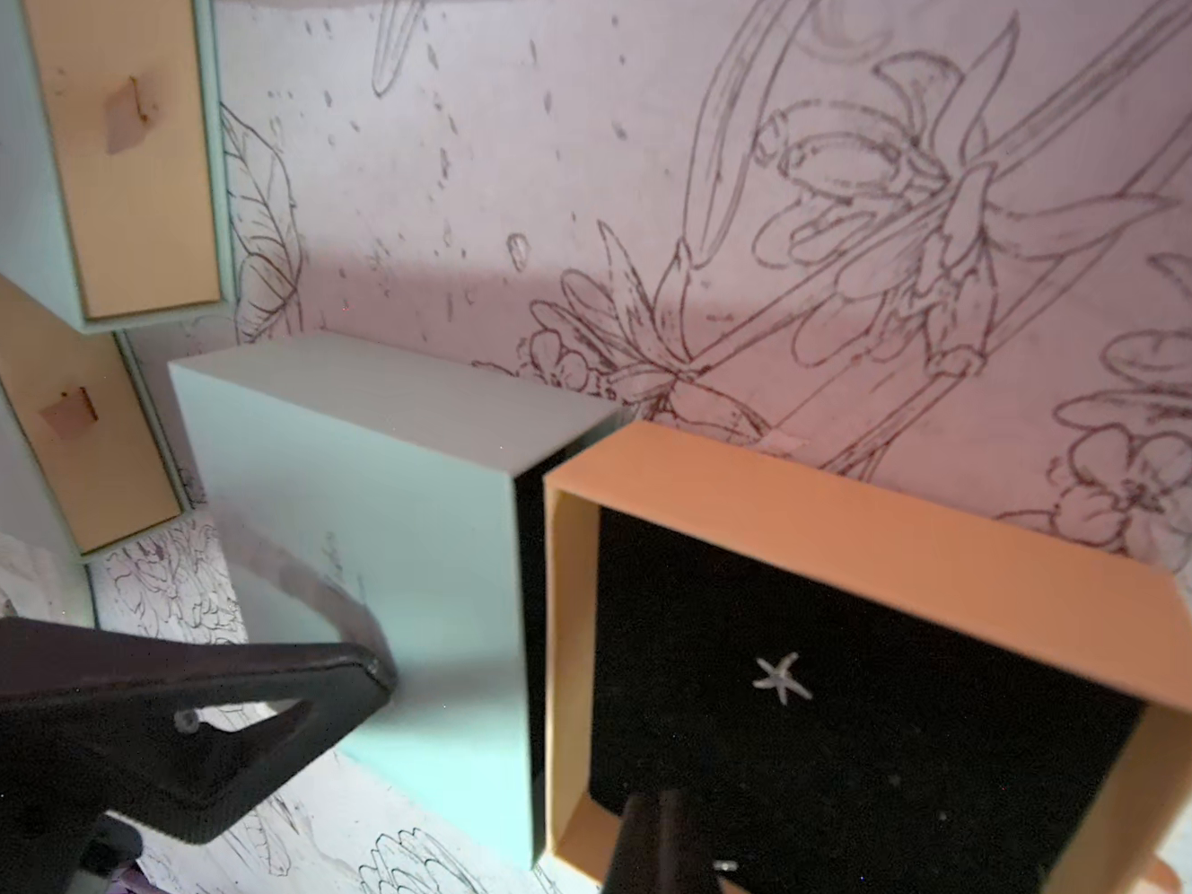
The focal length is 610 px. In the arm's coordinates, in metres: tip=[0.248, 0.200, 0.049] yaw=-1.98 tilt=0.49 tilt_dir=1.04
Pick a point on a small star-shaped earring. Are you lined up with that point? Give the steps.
Small star-shaped earring: pixel (776, 680)
Spot straight below the gripper: (715, 734)
Error right in the picture: about 0.011 m
Error up in the picture: about 0.016 m
Picture right, in the arm's axes = (cos(yaw), sin(yaw)) = (cos(-1.98), sin(-1.98)) = (-0.398, -0.917)
Picture up, in the arm's axes = (-sin(yaw), cos(yaw)) = (0.917, -0.398)
Move = error right * picture right + error up * picture up = 0.011 * (-0.398, -0.917) + 0.016 * (0.917, -0.398) = (0.010, -0.016) m
New position = tip + move = (0.248, 0.200) + (0.010, -0.016) = (0.258, 0.184) m
Distance to move = sqrt(0.010^2 + (-0.016)^2) = 0.019 m
Lined up (within 0.02 m)? 0.019 < 0.02, so yes
